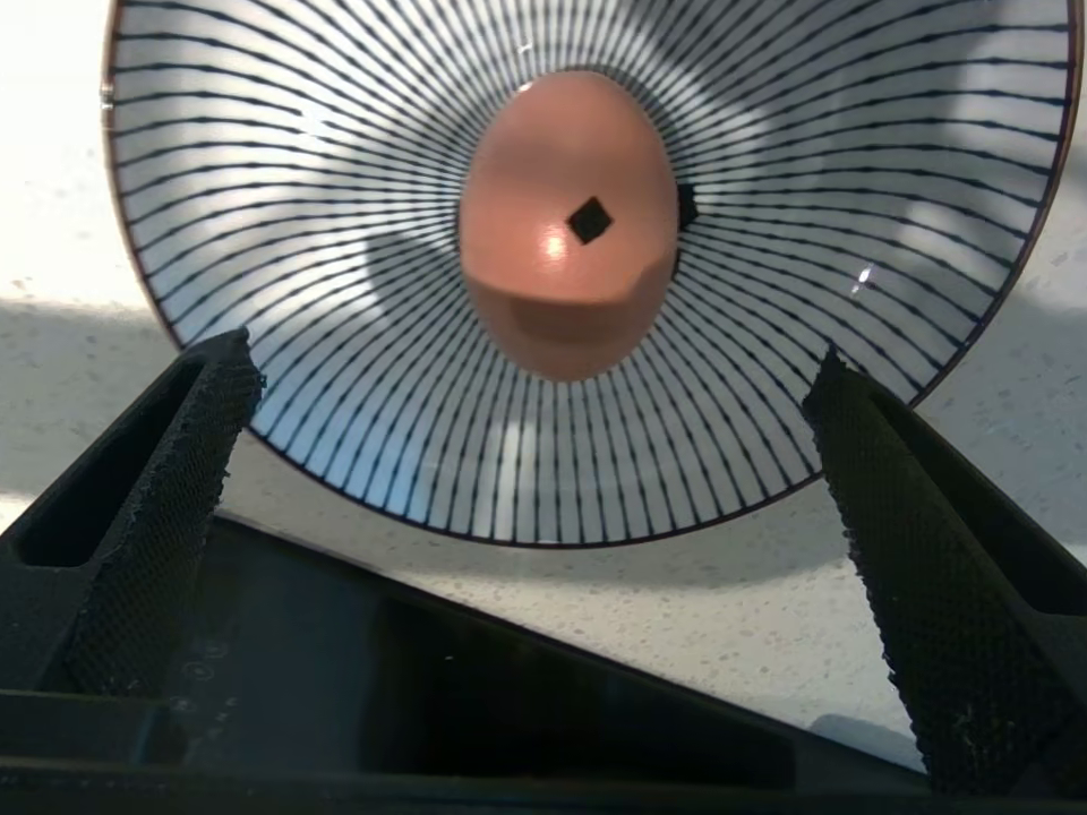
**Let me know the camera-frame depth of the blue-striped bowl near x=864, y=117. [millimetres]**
144 millimetres

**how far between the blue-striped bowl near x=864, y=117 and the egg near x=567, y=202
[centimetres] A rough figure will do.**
7 centimetres

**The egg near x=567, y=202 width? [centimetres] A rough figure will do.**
4 centimetres

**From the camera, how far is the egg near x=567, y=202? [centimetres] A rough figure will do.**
12 centimetres

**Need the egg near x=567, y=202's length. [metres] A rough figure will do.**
0.06 metres

